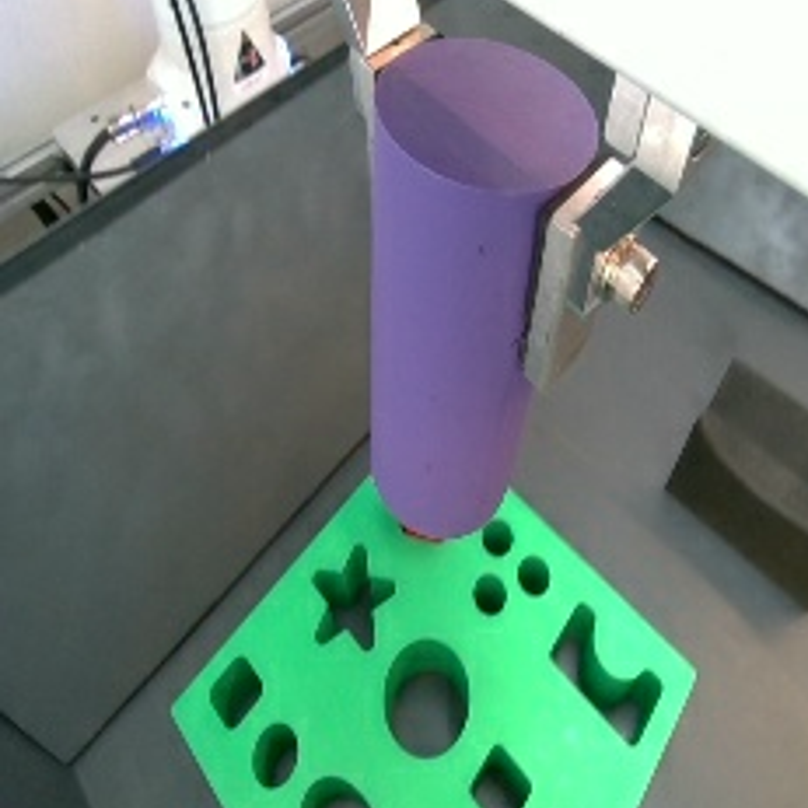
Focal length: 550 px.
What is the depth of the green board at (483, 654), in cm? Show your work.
Real size: about 28.9 cm
Edge pixels: (218, 654), (676, 654)
Apparent size = 676 - 218 = 458 px
Distance from the camera = focal length * real size / apparent size = 550 * 28.9 / 458 = 34.7 cm
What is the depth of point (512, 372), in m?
0.159
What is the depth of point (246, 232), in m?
0.418
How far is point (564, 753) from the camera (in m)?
0.316
